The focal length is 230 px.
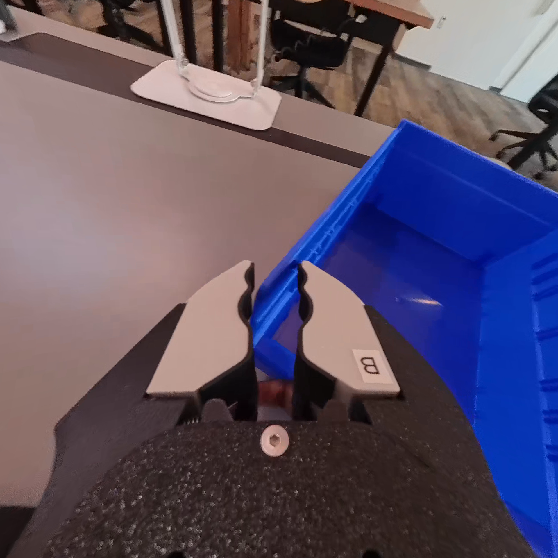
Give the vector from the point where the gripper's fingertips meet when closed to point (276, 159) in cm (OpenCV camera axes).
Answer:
(-0.1, -17.2, 20.8)

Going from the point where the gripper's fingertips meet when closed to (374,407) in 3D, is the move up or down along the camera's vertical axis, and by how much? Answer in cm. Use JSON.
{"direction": "down", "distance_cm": 4.2}

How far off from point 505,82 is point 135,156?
5.295m

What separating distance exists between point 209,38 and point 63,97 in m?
3.162

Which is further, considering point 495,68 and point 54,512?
point 495,68

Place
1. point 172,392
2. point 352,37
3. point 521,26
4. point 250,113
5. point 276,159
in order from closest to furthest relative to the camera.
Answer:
point 172,392 < point 276,159 < point 250,113 < point 352,37 < point 521,26

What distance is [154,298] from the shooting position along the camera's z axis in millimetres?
206

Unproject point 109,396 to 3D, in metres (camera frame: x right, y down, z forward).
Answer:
(-0.045, 0.031, 0.062)

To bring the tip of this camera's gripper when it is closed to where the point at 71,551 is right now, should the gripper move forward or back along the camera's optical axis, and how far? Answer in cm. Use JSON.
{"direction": "back", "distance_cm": 10.8}

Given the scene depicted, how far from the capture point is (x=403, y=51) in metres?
3.300

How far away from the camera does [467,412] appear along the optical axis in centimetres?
20.6

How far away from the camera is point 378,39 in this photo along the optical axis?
1.172 meters

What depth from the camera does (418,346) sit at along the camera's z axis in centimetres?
23.2

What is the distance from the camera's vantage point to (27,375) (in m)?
0.160

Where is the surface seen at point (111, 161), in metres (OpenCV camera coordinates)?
(-0.201, -0.141, 0.281)

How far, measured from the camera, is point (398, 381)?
6.7 centimetres

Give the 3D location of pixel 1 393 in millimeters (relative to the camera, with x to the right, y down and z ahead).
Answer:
(-181, 75, 153)

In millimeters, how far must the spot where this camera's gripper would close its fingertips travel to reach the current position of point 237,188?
197

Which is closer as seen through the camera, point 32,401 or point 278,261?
point 32,401

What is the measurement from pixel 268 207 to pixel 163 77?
1.113ft

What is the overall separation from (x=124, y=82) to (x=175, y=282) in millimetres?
392

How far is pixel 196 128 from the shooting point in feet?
1.157

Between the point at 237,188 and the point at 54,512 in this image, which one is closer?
the point at 54,512

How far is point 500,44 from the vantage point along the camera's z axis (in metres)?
3.065

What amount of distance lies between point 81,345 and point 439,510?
0.223 m

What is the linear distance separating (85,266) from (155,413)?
8.32 inches

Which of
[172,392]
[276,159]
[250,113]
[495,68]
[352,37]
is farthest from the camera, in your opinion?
[495,68]
